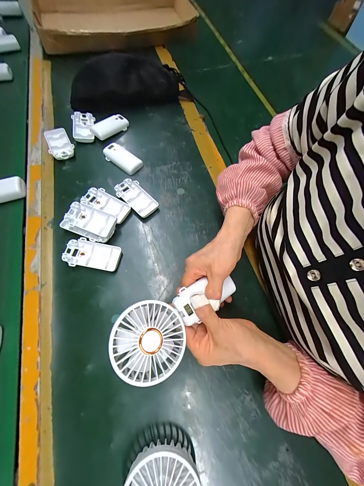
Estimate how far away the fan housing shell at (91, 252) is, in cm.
32.8
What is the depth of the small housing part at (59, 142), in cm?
42.9
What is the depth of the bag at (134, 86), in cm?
47.0
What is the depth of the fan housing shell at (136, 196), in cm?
37.9
